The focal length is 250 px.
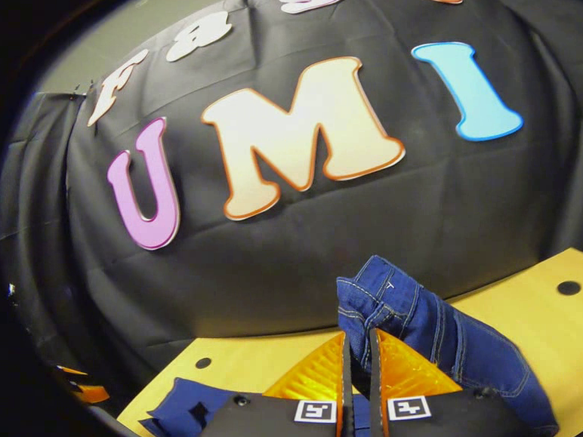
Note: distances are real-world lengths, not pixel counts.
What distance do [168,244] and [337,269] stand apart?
48.2 centimetres

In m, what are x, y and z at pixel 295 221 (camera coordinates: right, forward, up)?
(0.009, 0.530, -0.007)

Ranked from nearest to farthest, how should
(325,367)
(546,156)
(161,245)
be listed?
(325,367) < (546,156) < (161,245)

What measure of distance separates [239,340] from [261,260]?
0.384m

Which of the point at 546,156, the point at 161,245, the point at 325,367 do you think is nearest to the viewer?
the point at 325,367

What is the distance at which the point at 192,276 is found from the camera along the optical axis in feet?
2.152

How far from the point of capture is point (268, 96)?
498 millimetres

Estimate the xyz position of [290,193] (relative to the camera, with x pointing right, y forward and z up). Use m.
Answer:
(-0.004, 0.517, 0.060)

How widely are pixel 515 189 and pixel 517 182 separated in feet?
0.075

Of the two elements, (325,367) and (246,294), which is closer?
(325,367)

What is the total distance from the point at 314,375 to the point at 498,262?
25.57 inches

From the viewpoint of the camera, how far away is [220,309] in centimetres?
68.3

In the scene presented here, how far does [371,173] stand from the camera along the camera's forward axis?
1.539ft

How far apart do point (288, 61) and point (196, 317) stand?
0.903 m

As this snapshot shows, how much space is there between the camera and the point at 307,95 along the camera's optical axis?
18.91 inches

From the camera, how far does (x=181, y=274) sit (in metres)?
0.664

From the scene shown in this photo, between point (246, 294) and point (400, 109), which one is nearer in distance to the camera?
point (400, 109)

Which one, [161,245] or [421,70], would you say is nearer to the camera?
[421,70]

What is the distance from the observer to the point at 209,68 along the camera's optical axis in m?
0.538

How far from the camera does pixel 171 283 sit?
69.4 centimetres

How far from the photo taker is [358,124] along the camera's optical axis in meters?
0.463

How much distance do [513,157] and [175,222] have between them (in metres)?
0.870

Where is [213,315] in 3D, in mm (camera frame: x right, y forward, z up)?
(-275, 702, -342)
